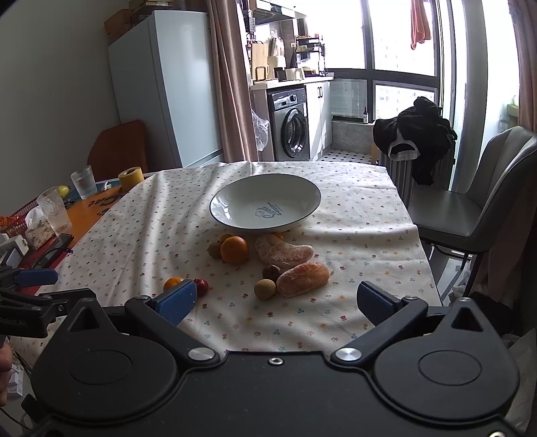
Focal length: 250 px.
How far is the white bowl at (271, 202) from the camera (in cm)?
47.3
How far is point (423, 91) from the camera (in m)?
2.129
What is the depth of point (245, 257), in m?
0.366
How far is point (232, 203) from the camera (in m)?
0.505
